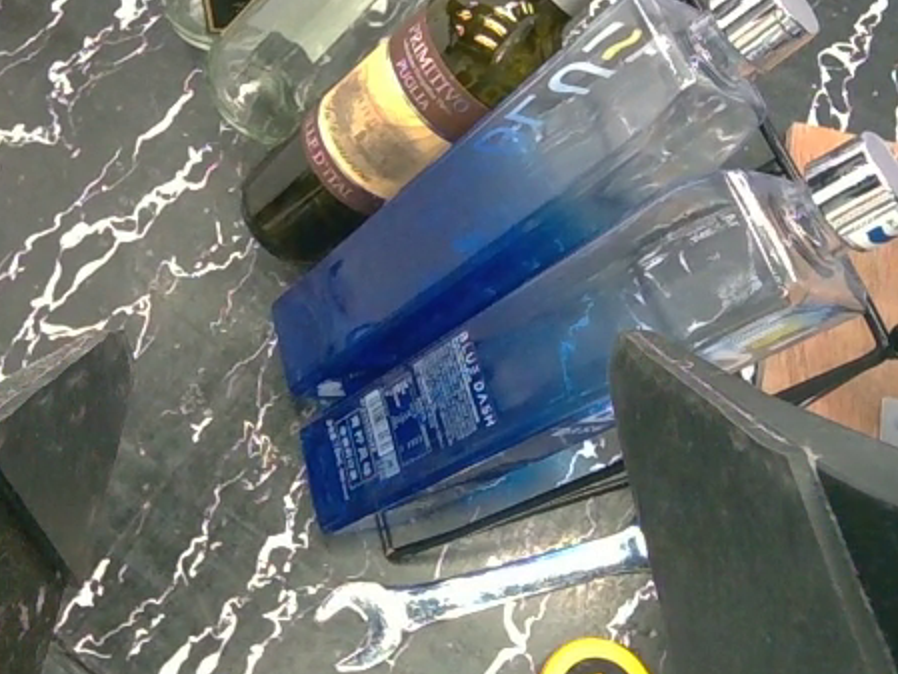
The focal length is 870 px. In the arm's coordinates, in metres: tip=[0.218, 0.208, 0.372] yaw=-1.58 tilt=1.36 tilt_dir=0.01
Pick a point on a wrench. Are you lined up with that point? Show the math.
Wrench: at (399, 609)
Going straight down, the gripper lands at: (431, 575)
Error right in the image ≈ -0.018 m
Error up in the image ≈ -0.017 m
Image right, in the arm's axes = (cos(yaw), sin(yaw)) = (cos(-1.58), sin(-1.58)) = (-0.009, -1.000)
Image up, in the arm's axes = (-sin(yaw), cos(yaw)) = (1.000, -0.009)
Move = error right × image right + error up × image up = -0.018 × (-0.009, -1.000) + (-0.017) × (1.000, -0.009) = (-0.017, 0.018) m
Target = tip + move = (0.218, 0.208) + (-0.017, 0.018) = (0.201, 0.226) m
Distance to move = √((-0.017)² + 0.018²) = 0.025 m
Lined up (within 0.02 m)? 0.025 ≥ 0.02, so no
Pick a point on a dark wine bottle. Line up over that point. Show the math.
Dark wine bottle: at (463, 53)
Going straight down, the gripper lands at: (431, 575)
Error right in the image ≈ 0.030 m
Error up in the image ≈ 0.215 m
Image right, in the arm's axes = (cos(yaw), sin(yaw)) = (cos(-1.58), sin(-1.58)) = (-0.009, -1.000)
Image up, in the arm's axes = (-sin(yaw), cos(yaw)) = (1.000, -0.009)
Move = error right × image right + error up × image up = 0.030 × (-0.009, -1.000) + 0.215 × (1.000, -0.009) = (0.215, -0.032) m
Target = tip + move = (0.218, 0.208) + (0.215, -0.032) = (0.433, 0.176) m
Distance to move = √(0.215² + (-0.032)²) = 0.217 m
Already lined up (within 0.02 m)? 0.217 ≥ 0.02, so no
